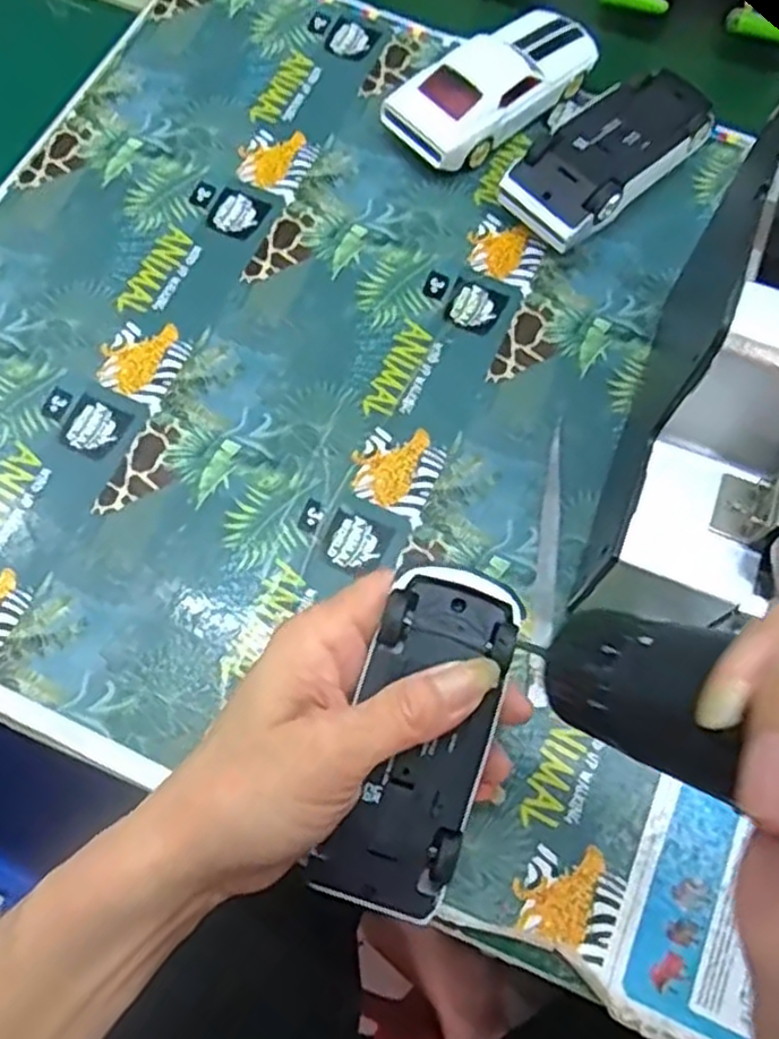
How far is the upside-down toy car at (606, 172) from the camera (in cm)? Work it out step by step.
Opposite edges: (525, 225), (691, 84)
Actual size ≈ 11.8 cm
Apparent size = √((691 − 525)² + (225 − 84)²) = 218 px
Focal length ≈ 810 px
Distance from the camera = focal length × actual size ÷ apparent size = 810 × 11.8 ÷ 218 = 43.8 cm
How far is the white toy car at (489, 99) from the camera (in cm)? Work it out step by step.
Opposite edges: (408, 147), (578, 21)
Actual size ≈ 11.8 cm
Apparent size = √((578 − 408)² + (147 − 21)²) = 212 px
Distance from the camera = focal length × actual size ÷ apparent size = 810 × 11.8 ÷ 212 = 45.1 cm
